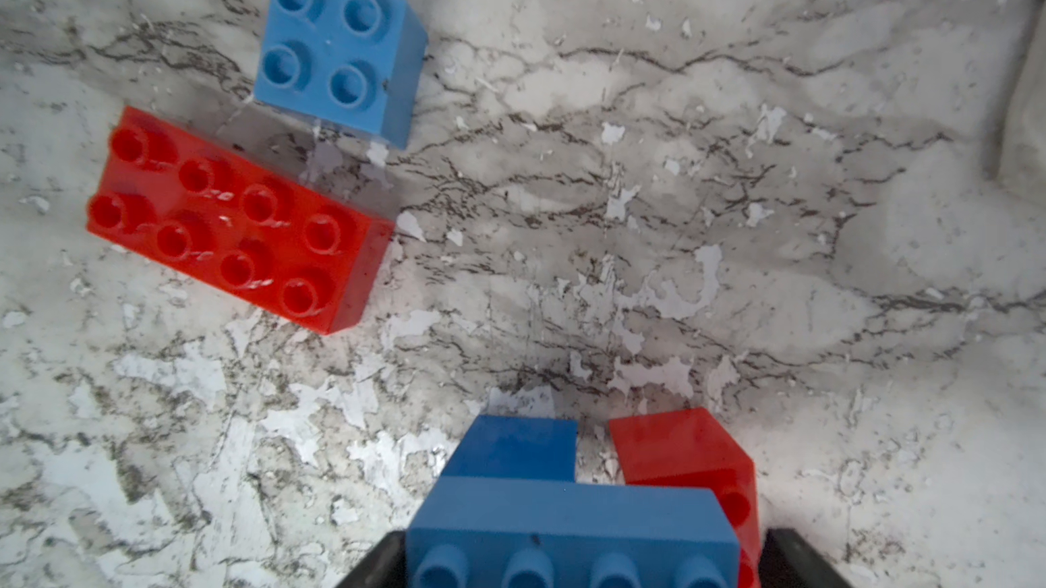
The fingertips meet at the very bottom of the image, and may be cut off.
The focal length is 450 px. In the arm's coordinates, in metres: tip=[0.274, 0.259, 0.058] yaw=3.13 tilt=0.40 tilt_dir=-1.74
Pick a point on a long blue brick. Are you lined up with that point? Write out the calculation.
Long blue brick: at (510, 447)
Where the gripper would land: (581, 562)
Offset right in the image ≈ -0.017 m
Offset up in the image ≈ 0.014 m
Image right, in the arm's axes = (cos(yaw), sin(yaw)) = (cos(3.13), sin(3.13)) = (-1.000, 0.012)
Image up, in the arm's axes = (-sin(yaw), cos(yaw)) = (-0.012, -1.000)
Move = offset right × image right + offset up × image up = -0.017 × (-1.000, 0.012) + 0.014 × (-0.012, -1.000) = (0.017, -0.014) m
New position = tip + move = (0.274, 0.259) + (0.017, -0.014) = (0.291, 0.245) m
Length of the move = √(0.017² + (-0.014)²) = 0.022 m
Lined up (within 0.02 m)? 0.022 ≥ 0.02, so no
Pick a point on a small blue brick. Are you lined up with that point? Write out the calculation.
Small blue brick: at (343, 45)
Where the gripper would land: (581, 562)
Offset right in the image ≈ -0.059 m
Offset up in the image ≈ 0.108 m
Image right, in the arm's axes = (cos(yaw), sin(yaw)) = (cos(3.13), sin(3.13)) = (-1.000, 0.012)
Image up, in the arm's axes = (-sin(yaw), cos(yaw)) = (-0.012, -1.000)
Move = offset right × image right + offset up × image up = -0.059 × (-1.000, 0.012) + 0.108 × (-0.012, -1.000) = (0.058, -0.109) m
New position = tip + move = (0.274, 0.259) + (0.058, -0.109) = (0.332, 0.150) m
Length of the move = √(0.058² + (-0.109)²) = 0.123 m
Lined up (within 0.02 m)? 0.123 ≥ 0.02, so no
